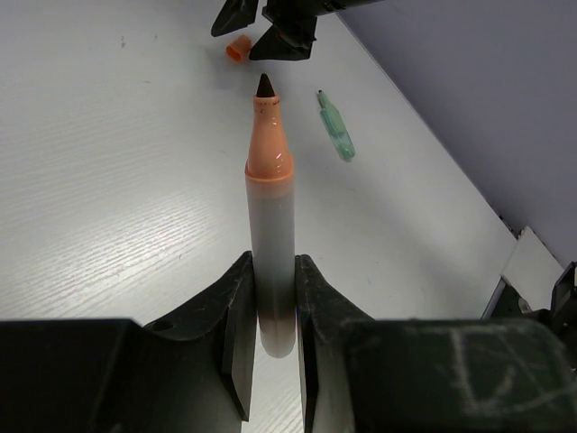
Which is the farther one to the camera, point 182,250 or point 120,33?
point 120,33

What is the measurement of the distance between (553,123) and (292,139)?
1.489 feet

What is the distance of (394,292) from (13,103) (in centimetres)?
40.9

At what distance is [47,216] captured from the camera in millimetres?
260

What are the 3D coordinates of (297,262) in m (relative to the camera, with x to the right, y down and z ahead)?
(0.002, 0.015, 0.127)

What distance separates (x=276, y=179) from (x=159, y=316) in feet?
0.70

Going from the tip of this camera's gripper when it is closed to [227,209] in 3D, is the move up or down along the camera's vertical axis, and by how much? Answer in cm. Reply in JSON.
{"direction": "up", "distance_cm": 2.8}

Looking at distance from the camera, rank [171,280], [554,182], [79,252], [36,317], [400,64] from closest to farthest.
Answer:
[36,317] < [79,252] < [171,280] < [554,182] < [400,64]

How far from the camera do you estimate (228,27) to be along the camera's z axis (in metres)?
0.40

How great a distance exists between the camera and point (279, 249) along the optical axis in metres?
0.11

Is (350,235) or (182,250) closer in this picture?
(182,250)

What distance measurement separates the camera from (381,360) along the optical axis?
32mm

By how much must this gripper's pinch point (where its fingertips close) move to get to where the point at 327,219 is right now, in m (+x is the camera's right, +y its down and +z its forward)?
(0.048, -0.018, 0.257)

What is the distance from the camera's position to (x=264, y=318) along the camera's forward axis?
0.357ft

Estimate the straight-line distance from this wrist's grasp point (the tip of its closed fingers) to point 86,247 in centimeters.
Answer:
18.8

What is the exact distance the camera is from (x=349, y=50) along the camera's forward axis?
2.065 feet

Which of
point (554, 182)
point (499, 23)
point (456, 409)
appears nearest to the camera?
point (456, 409)

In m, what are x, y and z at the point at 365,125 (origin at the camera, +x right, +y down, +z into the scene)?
(0.115, -0.147, 0.541)

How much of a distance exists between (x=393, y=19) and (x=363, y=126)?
0.938 ft

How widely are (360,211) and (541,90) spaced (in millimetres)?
397

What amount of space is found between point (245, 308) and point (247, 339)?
0.045 ft

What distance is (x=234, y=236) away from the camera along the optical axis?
33.4 centimetres

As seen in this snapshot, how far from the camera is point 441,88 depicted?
66.1 cm

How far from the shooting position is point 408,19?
0.65 meters

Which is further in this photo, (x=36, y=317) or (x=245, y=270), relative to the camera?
(x=36, y=317)

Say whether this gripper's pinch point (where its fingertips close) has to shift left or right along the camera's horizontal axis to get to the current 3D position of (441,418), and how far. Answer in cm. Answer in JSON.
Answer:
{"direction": "right", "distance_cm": 1.8}

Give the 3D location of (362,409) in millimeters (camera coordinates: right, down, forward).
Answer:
(6, 16, 30)
